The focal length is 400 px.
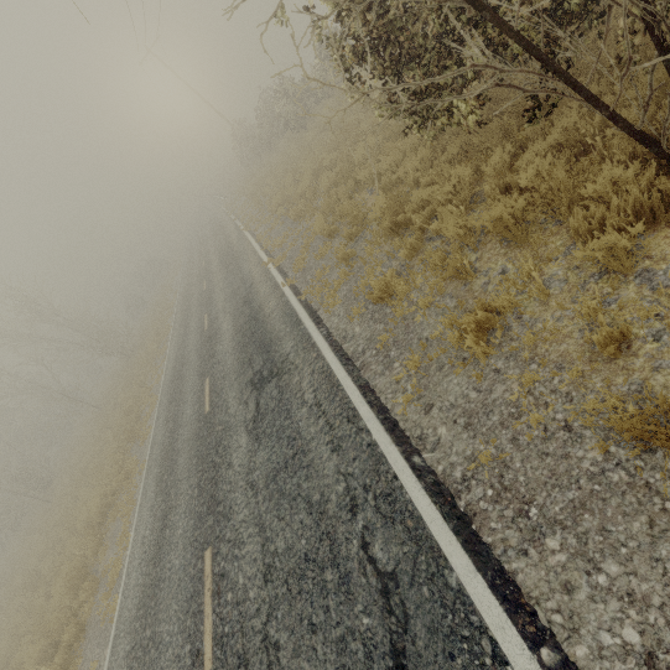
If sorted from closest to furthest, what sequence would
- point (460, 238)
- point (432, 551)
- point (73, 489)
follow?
point (432, 551), point (460, 238), point (73, 489)

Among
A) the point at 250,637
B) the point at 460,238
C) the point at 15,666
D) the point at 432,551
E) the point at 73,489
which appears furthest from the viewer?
the point at 73,489

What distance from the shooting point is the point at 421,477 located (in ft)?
14.2

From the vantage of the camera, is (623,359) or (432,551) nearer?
(623,359)

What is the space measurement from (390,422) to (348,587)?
1854mm

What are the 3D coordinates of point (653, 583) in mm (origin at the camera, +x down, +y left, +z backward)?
(1607, -2055, -2694)

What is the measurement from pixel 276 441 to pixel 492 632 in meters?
4.33

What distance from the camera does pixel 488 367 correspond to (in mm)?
4545

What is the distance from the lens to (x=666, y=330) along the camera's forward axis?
3.37 m

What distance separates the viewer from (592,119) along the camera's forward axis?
5.50m

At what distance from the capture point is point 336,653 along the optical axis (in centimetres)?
391

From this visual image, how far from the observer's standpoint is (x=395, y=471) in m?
4.59

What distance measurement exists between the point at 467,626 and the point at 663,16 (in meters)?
4.62

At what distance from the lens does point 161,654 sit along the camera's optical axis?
6143 mm

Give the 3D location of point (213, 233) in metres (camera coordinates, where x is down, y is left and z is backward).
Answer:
(-8.25, 9.88, -31.51)

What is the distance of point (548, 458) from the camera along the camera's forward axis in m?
3.57

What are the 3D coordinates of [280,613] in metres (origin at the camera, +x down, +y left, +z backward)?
(3.21, 0.64, -4.69)

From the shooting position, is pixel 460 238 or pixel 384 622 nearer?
pixel 384 622

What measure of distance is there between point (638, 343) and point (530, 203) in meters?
2.74

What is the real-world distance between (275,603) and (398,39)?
782 cm

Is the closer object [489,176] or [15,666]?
[489,176]

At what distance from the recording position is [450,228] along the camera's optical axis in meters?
5.63
